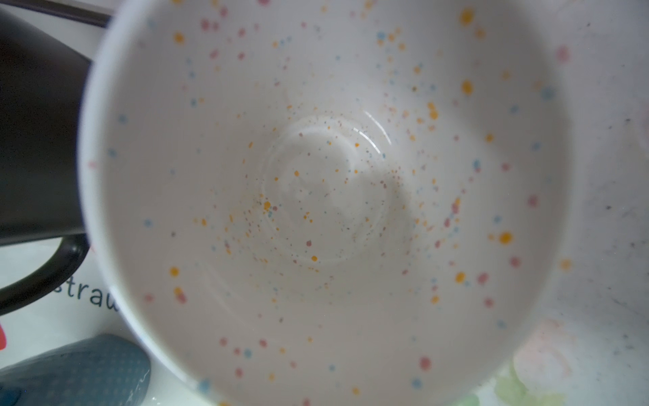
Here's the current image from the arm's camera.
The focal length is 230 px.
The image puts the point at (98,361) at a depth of 0.130 m.
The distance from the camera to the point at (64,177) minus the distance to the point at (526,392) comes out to -0.057 m.
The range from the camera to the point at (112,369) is 0.132 m.
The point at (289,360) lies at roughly 0.055 m from the camera.
